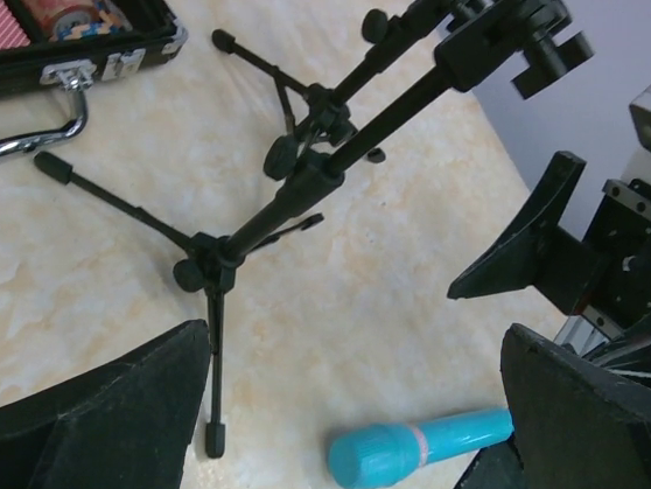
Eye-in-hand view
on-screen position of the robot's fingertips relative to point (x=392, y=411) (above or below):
above
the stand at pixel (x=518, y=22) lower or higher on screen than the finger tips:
higher
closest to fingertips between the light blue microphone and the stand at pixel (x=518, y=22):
stand
